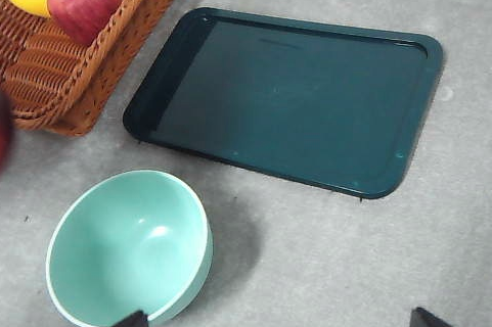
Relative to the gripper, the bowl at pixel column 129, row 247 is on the left.
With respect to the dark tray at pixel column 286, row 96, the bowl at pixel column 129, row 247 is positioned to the left in the frame.
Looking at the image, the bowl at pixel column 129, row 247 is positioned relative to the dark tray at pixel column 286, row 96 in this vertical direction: down.
